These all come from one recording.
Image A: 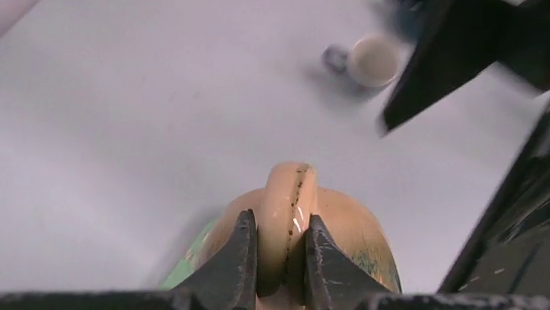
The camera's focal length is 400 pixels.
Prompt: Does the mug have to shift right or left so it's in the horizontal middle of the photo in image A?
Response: Left.

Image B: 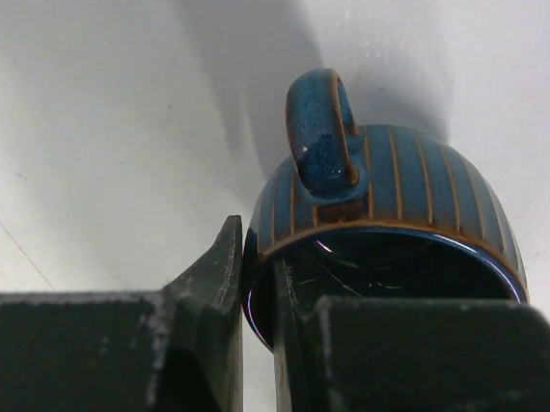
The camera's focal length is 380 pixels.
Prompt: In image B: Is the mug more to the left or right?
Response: Right.

